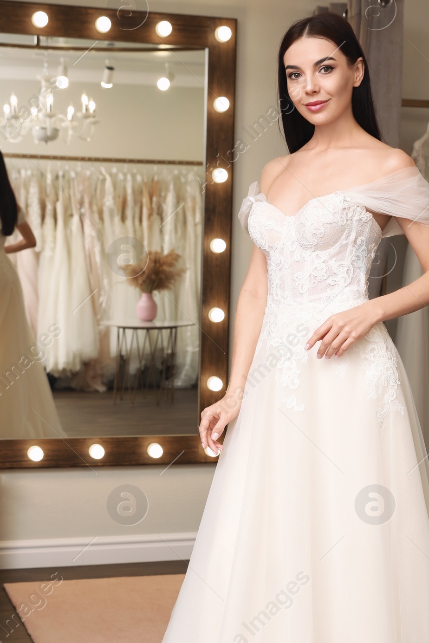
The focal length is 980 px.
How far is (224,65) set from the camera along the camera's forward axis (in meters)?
4.21

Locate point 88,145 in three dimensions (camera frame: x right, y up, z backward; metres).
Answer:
(-0.51, 0.71, -4.07)

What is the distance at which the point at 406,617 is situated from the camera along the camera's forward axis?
6.40 feet

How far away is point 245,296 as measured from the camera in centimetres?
228

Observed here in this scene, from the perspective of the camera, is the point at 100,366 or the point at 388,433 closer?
the point at 388,433

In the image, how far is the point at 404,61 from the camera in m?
4.48

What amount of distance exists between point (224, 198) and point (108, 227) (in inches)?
20.3

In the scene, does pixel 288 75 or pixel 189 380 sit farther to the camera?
pixel 189 380

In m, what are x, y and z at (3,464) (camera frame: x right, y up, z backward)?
(-0.88, -0.59, -4.09)

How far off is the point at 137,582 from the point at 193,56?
218 centimetres

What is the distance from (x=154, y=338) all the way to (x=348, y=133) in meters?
2.20

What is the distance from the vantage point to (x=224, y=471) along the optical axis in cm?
208

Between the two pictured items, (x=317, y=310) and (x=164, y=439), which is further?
(x=164, y=439)

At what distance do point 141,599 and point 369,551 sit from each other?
6.52 feet

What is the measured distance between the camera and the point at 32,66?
4.03 metres

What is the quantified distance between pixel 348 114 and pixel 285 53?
0.19 meters

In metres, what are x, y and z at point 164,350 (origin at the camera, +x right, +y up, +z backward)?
(-0.21, -0.12, -4.23)

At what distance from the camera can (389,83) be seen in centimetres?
390

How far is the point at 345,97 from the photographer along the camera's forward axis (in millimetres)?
2108

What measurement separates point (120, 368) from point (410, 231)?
2298 mm

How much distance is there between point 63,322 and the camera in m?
4.10
